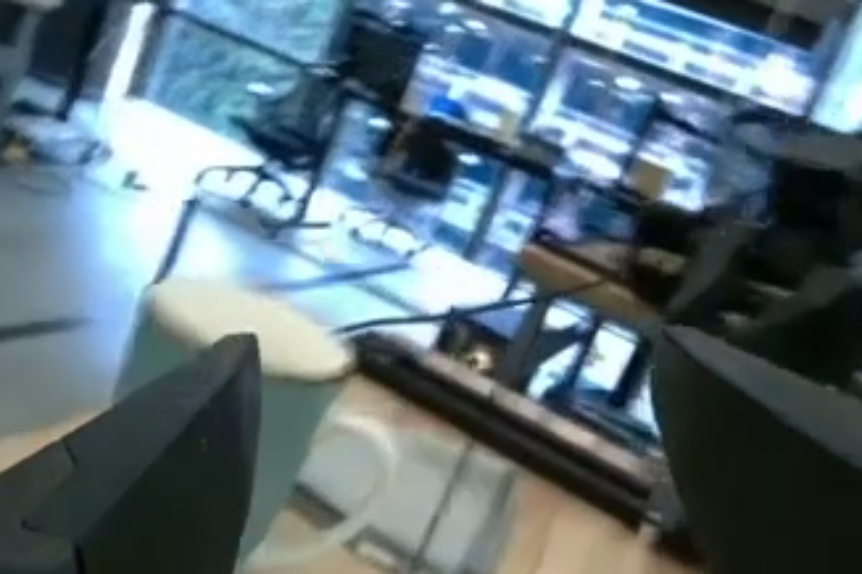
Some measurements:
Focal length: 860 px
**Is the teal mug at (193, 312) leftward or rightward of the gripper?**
Pretty sure it's left.

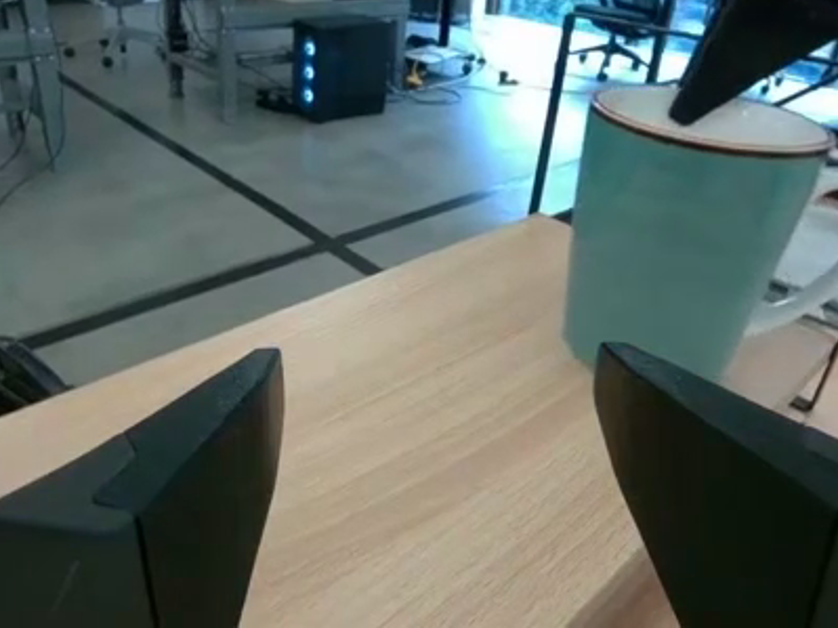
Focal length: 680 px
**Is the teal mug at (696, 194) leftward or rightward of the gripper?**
Pretty sure it's right.

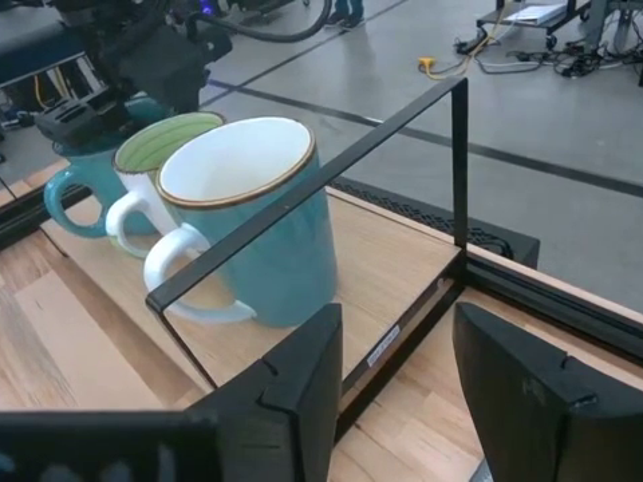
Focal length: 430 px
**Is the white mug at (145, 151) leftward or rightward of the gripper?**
Pretty sure it's left.

